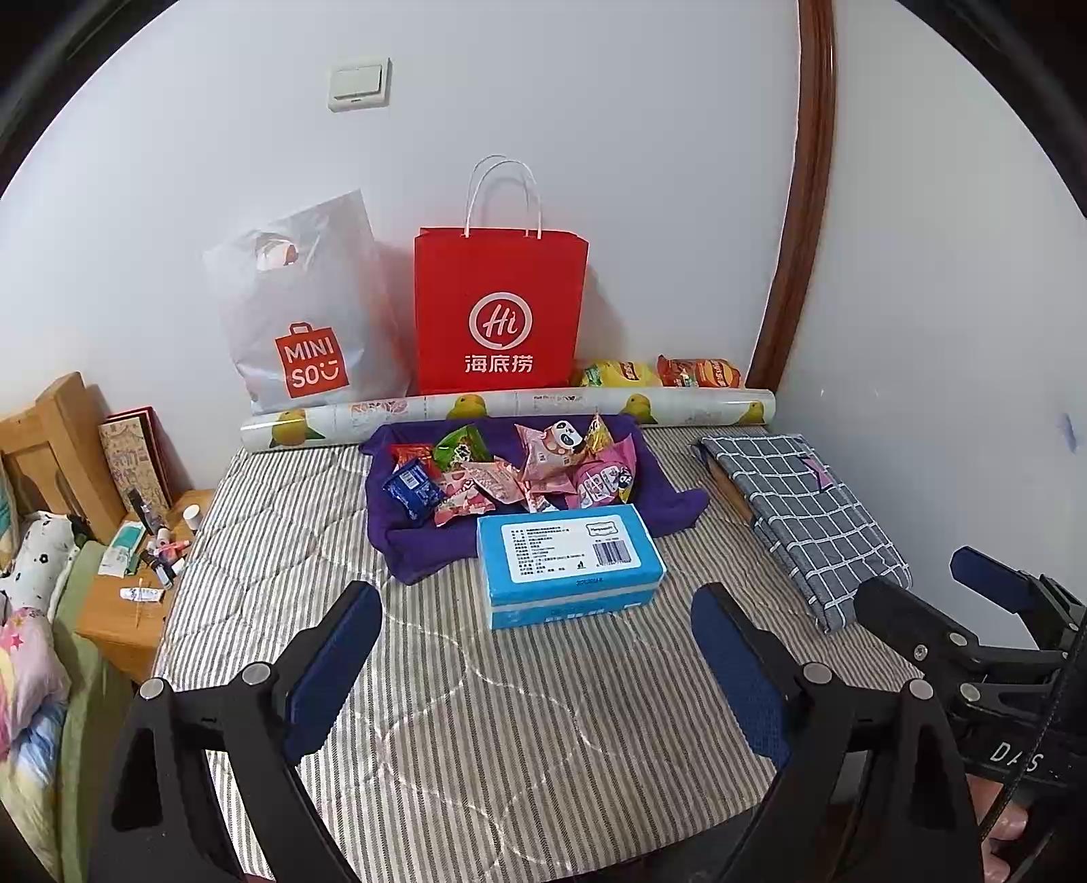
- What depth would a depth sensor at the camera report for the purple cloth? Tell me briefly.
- Around 15.1 inches.
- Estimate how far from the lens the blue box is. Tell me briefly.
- Roughly 13.6 inches from the viewpoint.
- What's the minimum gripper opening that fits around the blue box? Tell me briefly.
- I'd put it at 3.9 inches.
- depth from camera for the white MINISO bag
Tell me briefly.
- The white MINISO bag sits about 16.0 inches away.
